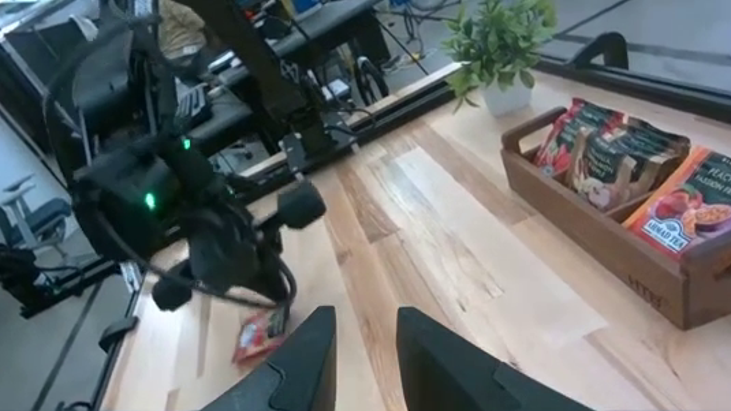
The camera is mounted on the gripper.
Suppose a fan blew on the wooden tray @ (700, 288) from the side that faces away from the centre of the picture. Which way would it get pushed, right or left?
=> left
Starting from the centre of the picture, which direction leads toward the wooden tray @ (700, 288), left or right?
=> right
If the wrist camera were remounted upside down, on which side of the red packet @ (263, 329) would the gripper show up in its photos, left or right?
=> left
